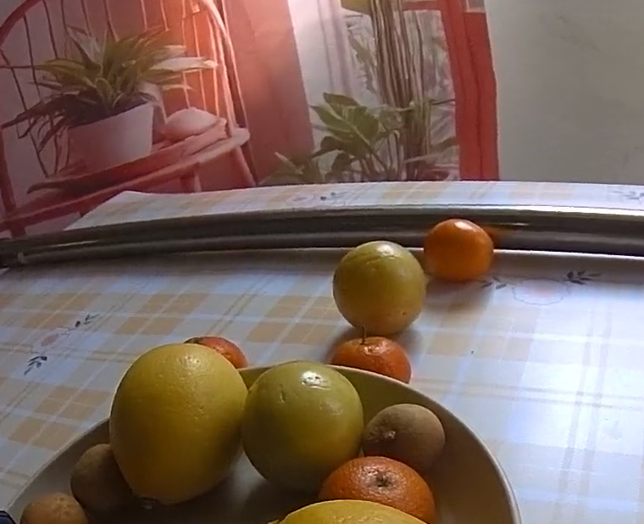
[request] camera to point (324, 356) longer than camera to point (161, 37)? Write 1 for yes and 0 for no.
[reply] 0
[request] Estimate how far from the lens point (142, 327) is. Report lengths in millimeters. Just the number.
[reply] 393
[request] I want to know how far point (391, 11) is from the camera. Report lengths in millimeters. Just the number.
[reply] 1080
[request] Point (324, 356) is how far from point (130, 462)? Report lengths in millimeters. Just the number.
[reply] 126
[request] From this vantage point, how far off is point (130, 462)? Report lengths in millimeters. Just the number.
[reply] 217
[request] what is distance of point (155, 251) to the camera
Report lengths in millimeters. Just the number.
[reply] 492
